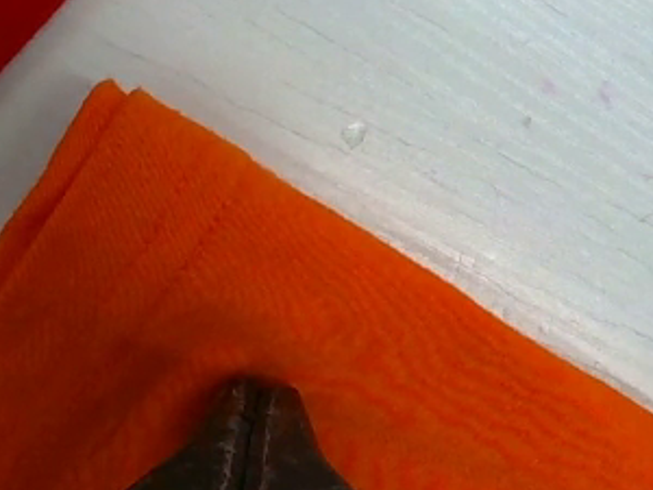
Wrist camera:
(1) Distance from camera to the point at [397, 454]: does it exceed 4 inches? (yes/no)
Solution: yes
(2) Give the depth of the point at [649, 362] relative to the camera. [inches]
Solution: approx. 6.5 inches
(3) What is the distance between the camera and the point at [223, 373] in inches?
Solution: approx. 5.8 inches
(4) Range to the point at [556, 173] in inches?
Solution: approx. 6.4 inches
